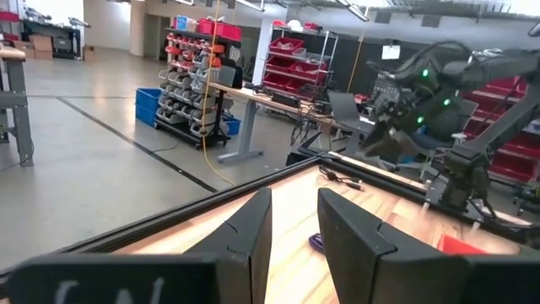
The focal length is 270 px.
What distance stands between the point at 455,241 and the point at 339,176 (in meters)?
0.39

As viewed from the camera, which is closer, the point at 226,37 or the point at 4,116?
the point at 4,116

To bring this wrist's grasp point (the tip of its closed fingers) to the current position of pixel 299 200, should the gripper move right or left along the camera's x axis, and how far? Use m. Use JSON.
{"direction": "right", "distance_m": 0.048}

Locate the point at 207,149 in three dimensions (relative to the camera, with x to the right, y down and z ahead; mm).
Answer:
(-755, -63, 3213)

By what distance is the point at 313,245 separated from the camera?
43.8 centimetres

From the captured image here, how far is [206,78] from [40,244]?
1918mm

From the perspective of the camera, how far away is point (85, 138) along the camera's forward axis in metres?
2.76

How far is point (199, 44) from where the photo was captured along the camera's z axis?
2.93m

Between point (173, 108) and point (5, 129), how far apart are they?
1.50m

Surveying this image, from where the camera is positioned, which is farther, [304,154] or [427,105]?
[304,154]

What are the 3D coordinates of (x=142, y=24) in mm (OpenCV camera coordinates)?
(-2667, -2671, 5550)

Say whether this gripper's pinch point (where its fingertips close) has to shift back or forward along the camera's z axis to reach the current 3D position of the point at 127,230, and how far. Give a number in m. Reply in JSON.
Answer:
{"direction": "forward", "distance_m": 0.258}

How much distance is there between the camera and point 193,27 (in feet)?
9.93

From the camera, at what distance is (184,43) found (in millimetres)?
3079

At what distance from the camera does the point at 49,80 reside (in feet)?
14.21

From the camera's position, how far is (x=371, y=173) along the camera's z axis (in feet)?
2.65

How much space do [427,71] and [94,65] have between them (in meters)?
6.62

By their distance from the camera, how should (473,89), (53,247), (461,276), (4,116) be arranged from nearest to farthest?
(461,276)
(473,89)
(53,247)
(4,116)

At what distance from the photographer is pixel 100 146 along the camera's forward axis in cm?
266.6

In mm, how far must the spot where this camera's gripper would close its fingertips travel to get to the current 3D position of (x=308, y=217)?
435

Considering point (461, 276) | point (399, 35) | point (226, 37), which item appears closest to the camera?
point (461, 276)

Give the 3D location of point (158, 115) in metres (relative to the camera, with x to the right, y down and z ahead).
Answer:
(-1.427, -0.490, 3.407)

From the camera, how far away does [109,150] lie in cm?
260.3

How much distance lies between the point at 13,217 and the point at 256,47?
490.7cm

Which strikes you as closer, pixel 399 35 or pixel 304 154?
pixel 304 154

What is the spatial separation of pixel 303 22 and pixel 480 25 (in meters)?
2.86

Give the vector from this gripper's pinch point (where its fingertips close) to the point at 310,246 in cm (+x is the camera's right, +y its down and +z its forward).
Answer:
(5.3, 13.0, 33.4)
